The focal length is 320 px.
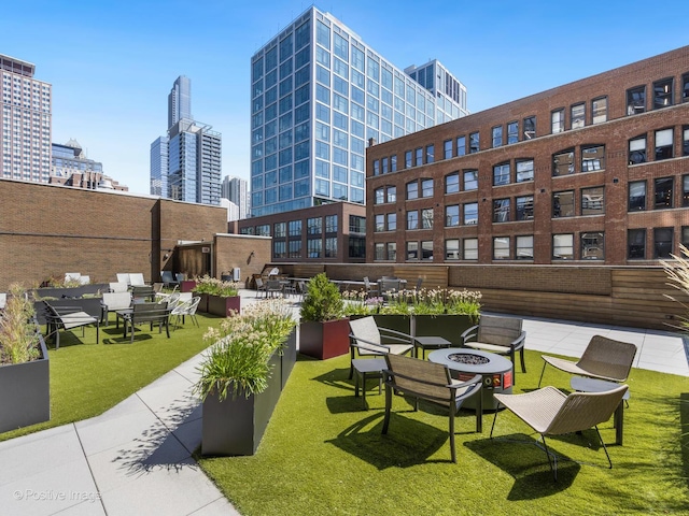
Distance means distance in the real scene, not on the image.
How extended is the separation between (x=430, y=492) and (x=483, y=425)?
1552 millimetres

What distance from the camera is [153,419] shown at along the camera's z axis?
3930 mm

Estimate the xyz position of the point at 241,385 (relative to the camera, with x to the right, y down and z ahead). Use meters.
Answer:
(-1.01, 1.26, 3.15)

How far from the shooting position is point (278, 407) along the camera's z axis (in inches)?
167

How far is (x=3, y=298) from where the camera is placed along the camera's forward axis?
11734 mm

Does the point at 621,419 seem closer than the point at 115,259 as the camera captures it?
Yes

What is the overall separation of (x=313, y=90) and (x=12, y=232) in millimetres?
45345

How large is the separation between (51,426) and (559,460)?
5520 millimetres

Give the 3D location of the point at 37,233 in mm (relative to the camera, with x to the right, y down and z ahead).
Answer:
(-18447, -1454, 19219)

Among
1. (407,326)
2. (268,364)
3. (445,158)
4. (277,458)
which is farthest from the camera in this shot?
(445,158)

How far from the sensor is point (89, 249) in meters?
20.9

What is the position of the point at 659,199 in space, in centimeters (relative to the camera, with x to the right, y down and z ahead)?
(1979, -369, 2012)

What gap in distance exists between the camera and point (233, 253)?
21594 millimetres

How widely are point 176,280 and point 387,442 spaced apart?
2346 cm

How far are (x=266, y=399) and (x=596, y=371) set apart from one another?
454 cm

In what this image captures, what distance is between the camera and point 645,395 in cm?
473

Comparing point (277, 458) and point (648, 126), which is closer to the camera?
point (277, 458)

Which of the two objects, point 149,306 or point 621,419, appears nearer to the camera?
point 621,419

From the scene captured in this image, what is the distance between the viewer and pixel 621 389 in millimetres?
2852

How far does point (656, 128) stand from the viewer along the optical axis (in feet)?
65.8

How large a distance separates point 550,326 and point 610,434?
7.25 metres

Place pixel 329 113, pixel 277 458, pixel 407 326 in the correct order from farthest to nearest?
pixel 329 113 > pixel 407 326 > pixel 277 458

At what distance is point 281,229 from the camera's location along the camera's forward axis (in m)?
52.1
